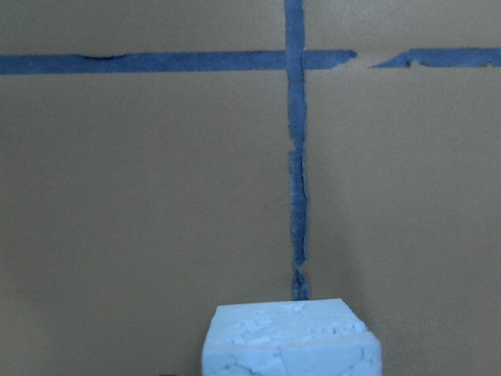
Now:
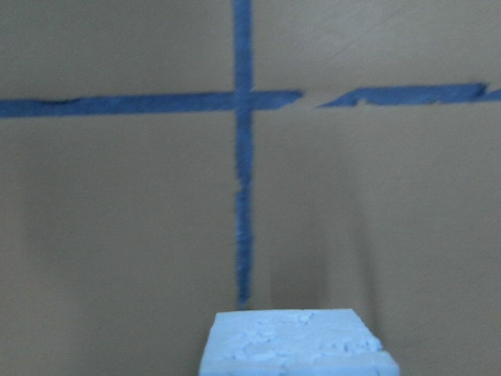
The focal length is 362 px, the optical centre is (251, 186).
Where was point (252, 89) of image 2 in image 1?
[304, 48]
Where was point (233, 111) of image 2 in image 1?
[285, 70]
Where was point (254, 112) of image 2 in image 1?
[307, 71]
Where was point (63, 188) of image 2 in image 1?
[107, 147]
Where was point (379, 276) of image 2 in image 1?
[435, 240]
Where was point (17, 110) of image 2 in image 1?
[59, 66]
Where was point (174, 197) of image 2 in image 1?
[224, 157]
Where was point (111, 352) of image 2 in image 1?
[156, 321]
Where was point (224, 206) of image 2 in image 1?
[276, 167]
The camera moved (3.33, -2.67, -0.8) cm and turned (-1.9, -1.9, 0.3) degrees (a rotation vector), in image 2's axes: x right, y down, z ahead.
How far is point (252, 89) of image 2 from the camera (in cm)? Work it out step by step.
Match in image 1: (304, 48)
Lens distortion: small
Corrected for the turn = (304, 48) rotated by (1.9, 1.9, -0.3) degrees = (316, 33)
Disparity in x = 316 - 252 = 64 px
Pixels from centre = 316 - 251 = 65 px
Depth = (focal length * move right - pixels from centre * move ahead) / disparity = (362 * 3.33 - 65 * (-0.8)) / 64 = (1205.46 - (-52)) / 64 = 1257.46 / 64 = 19.6 cm
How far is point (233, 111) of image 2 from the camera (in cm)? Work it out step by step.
Match in image 1: (285, 70)
Lens distortion: small
Corrected for the turn = (285, 70) rotated by (1.9, 1.9, -0.3) degrees = (297, 56)
Disparity in x = 297 - 233 = 64 px
Pixels from centre = 297 - 251 = 46 px
Depth = (focal length * move right - pixels from centre * move ahead) / disparity = (362 * 3.33 - 46 * (-0.8)) / 64 = (1205.46 - (-36.8)) / 64 = 1242.26 / 64 = 19.4 cm
